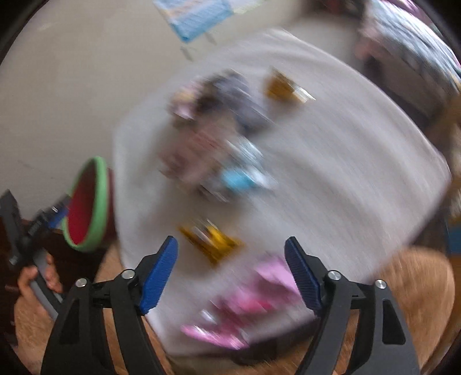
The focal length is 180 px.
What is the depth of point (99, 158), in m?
0.322
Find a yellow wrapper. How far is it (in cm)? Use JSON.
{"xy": [210, 239], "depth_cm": 18.6}
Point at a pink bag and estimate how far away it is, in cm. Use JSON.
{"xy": [248, 306], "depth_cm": 17.7}
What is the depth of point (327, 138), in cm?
20.2
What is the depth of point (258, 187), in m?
0.216
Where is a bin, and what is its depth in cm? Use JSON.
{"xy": [101, 202], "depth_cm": 29.0}
